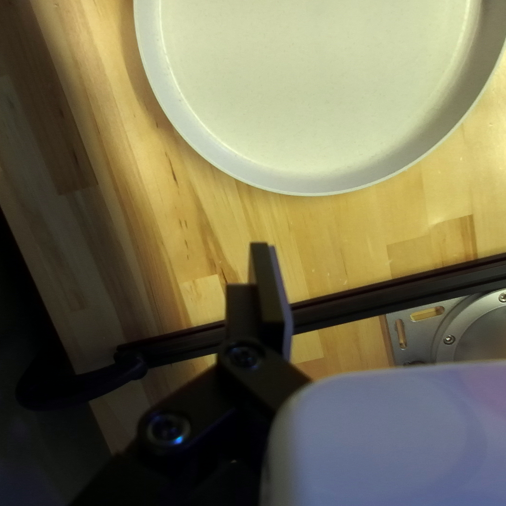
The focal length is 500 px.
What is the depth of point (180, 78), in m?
0.36
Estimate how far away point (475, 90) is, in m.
0.35
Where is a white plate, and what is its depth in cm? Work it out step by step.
Pixel: (315, 90)
Endpoints: (157, 97), (477, 97)
Apparent size = 477 − 157 = 320 px
True size ≈ 22.5 cm
Distance from the camera = focal length × true size ÷ apparent size = 500 × 22.5 ÷ 320 = 35.2 cm
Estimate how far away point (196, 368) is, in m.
0.45
